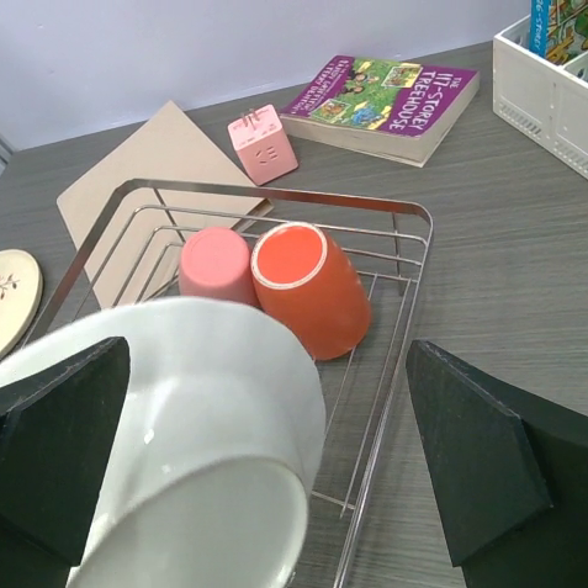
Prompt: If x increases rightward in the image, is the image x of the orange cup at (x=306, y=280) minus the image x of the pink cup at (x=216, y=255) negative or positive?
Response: positive

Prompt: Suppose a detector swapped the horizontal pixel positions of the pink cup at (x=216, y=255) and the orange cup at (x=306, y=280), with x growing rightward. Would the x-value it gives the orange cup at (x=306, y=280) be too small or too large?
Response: too small

